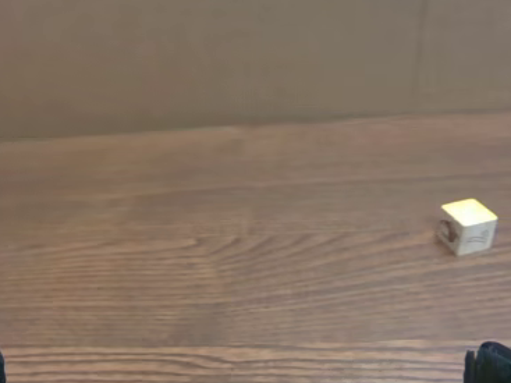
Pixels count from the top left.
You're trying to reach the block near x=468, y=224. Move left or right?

right

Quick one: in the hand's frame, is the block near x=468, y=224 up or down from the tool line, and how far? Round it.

0.09 m down

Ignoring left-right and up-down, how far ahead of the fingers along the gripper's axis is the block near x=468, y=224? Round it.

roughly 0.23 m

